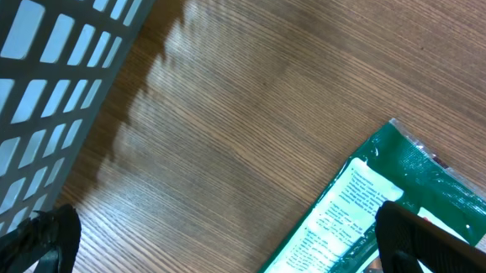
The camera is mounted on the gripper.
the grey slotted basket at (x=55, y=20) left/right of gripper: Left
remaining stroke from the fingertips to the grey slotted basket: 3.1 inches
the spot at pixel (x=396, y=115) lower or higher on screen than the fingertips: Higher
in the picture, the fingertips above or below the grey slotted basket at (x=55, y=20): Below
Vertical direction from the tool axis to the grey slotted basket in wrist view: Up
